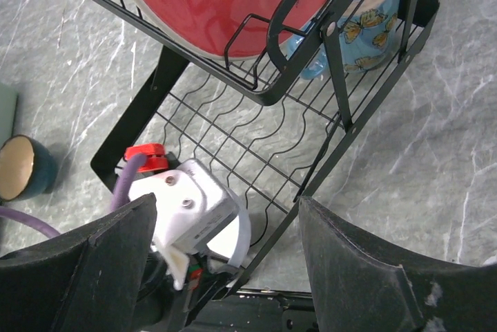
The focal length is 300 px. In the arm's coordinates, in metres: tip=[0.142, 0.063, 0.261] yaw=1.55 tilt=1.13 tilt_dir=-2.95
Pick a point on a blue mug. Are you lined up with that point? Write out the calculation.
Blue mug: pixel (367, 28)
Spot straight below the gripper: (318, 219)
Error right in the picture ≈ 0.076 m
Error up in the picture ≈ 0.177 m
Picture right, in the arm's axes = (cos(yaw), sin(yaw)) = (cos(1.55), sin(1.55)) = (0.021, 1.000)
Picture up, in the arm's axes = (-sin(yaw), cos(yaw)) = (-1.000, 0.021)
Move = error right × picture right + error up × picture up = 0.076 × (0.021, 1.000) + 0.177 × (-1.000, 0.021) = (-0.175, 0.080) m
Target = tip + move = (0.142, 0.063) + (-0.175, 0.080) = (-0.033, 0.143) m
Distance to move = √((-0.175)² + 0.080²) = 0.192 m
Lined up (within 0.02 m)? 0.192 ≥ 0.02, so no
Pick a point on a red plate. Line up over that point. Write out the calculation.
Red plate: pixel (229, 21)
Spot straight below the gripper: (318, 219)
Error right in the picture ≈ 0.006 m (measured parallel to the ground, though from here the point appears left of the landing spot)
Error up in the picture ≈ 0.095 m
Picture right, in the arm's axes = (cos(yaw), sin(yaw)) = (cos(1.55), sin(1.55)) = (0.021, 1.000)
Picture up, in the arm's axes = (-sin(yaw), cos(yaw)) = (-1.000, 0.021)
Move = error right × picture right + error up × picture up = 0.006 × (0.021, 1.000) + 0.095 × (-1.000, 0.021) = (-0.095, 0.008) m
Target = tip + move = (0.142, 0.063) + (-0.095, 0.008) = (0.047, 0.071) m
Distance to move = √((-0.095)² + 0.008²) = 0.095 m
Lined up before the move (within 0.02 m)? 0.095 ≥ 0.02, so no
